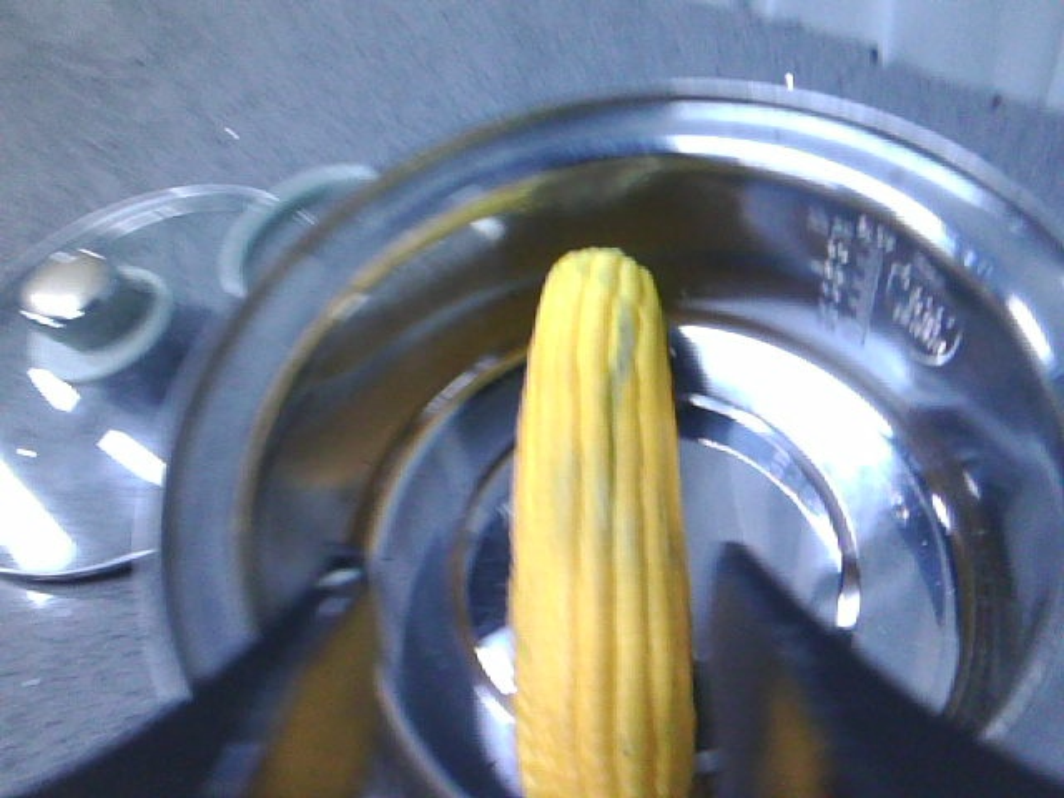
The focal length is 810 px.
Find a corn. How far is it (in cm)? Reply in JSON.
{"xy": [600, 594], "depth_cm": 20.6}
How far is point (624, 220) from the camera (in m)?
0.282
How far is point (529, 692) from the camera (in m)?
0.204
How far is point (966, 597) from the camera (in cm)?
23.8
